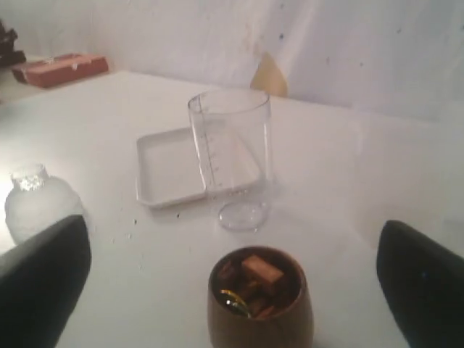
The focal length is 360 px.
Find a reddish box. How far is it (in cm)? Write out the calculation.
Position in the image: (61, 69)
Edges: (16, 79), (106, 61)
Apparent size = √((106 − 16)² + (79 − 61)²) = 92 px
Physical size ≈ 31.8 cm
Depth = focal length × physical size ÷ apparent size = 360 × 31.8 ÷ 92 = 124.4 cm
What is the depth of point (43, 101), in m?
1.083
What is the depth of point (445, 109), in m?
0.619
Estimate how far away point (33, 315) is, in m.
0.090
